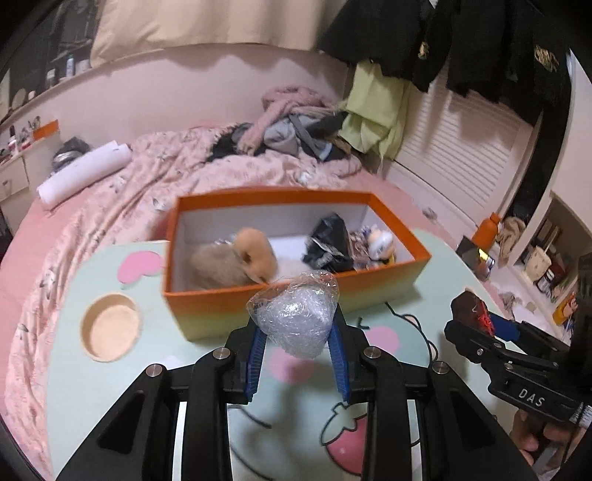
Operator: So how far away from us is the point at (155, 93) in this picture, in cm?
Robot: Roughly 88.2 cm.
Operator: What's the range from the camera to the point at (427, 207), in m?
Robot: Maybe 0.882 m.
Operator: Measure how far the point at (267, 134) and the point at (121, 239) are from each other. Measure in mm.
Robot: Roughly 682 mm in a straight line.
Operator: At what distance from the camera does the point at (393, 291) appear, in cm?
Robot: Its depth is about 21.8 cm.
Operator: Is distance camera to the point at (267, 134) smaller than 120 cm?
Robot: Yes
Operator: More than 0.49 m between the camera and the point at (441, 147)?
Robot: Yes
